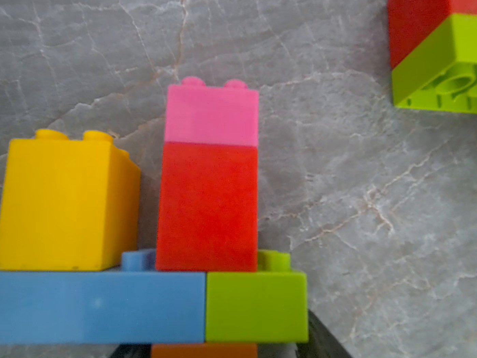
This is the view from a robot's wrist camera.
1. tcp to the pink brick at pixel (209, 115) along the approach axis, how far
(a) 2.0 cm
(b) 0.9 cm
a
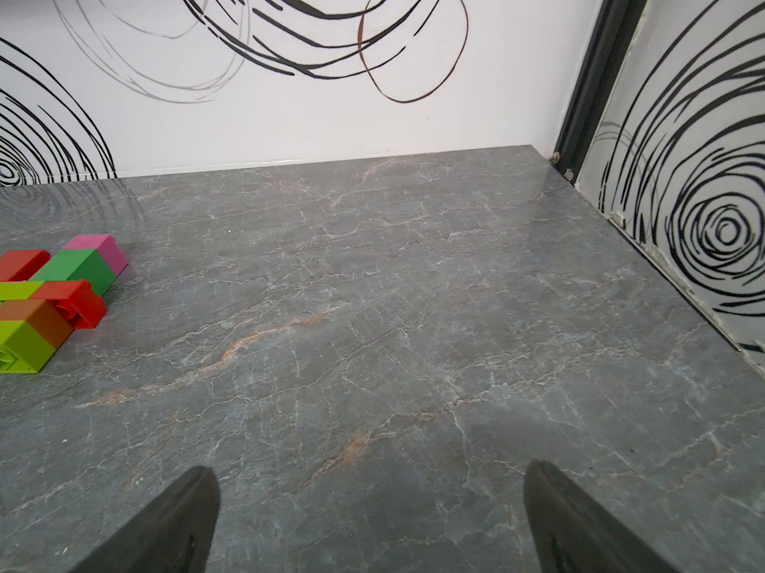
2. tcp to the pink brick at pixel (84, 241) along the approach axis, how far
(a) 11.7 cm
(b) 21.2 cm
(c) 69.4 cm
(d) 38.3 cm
b
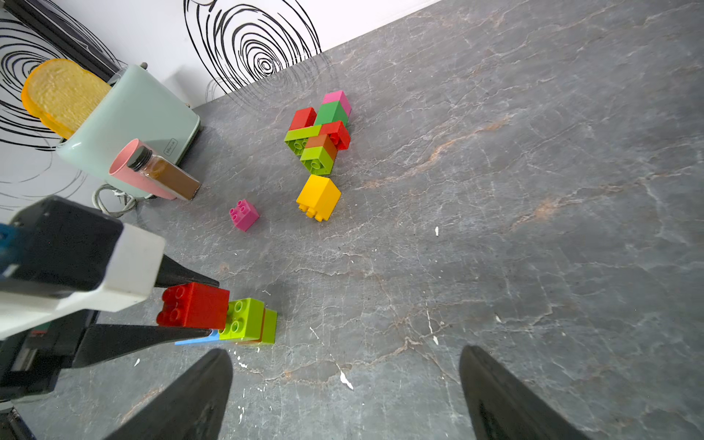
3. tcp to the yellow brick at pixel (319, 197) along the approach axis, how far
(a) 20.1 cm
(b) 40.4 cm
a
